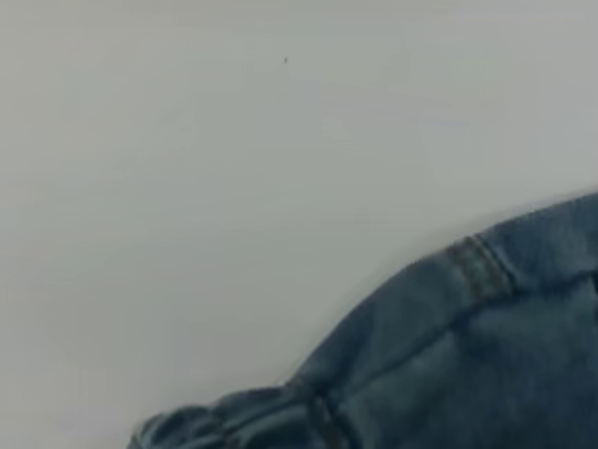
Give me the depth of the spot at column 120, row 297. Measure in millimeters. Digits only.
317
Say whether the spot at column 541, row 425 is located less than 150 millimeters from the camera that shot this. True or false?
False.
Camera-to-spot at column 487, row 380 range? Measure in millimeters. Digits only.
311
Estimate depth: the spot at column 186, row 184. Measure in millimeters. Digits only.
333
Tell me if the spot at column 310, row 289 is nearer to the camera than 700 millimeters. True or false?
True.
